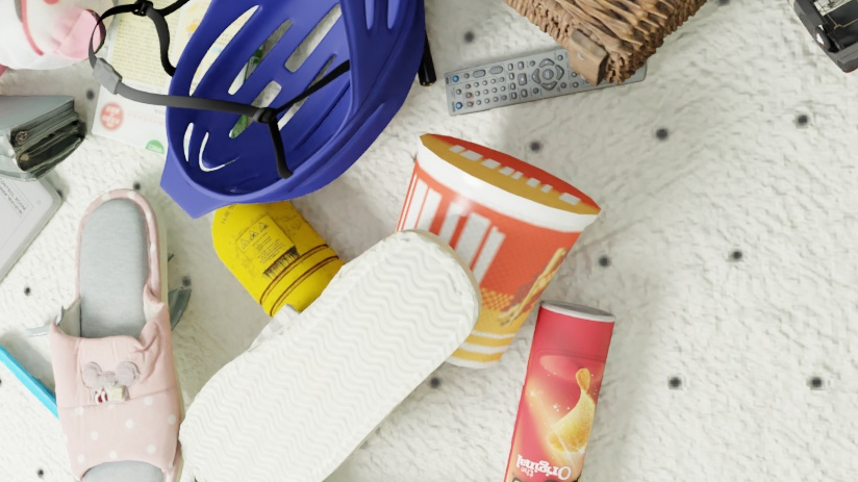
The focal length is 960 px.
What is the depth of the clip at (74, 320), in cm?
81.2
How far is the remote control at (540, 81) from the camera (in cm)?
66.1
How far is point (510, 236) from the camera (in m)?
0.580
